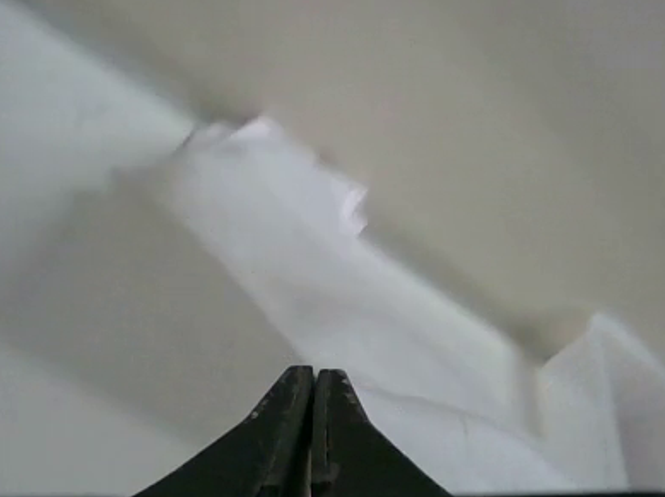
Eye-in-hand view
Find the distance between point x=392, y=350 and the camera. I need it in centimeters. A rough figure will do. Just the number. 68
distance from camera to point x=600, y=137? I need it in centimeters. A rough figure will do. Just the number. 64
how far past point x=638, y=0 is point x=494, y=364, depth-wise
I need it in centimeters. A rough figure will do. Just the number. 28
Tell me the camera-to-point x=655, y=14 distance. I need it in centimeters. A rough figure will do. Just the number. 54
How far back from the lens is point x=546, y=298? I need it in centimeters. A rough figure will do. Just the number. 84
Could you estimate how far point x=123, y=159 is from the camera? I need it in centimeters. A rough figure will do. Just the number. 55
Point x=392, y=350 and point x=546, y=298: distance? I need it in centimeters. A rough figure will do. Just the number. 26
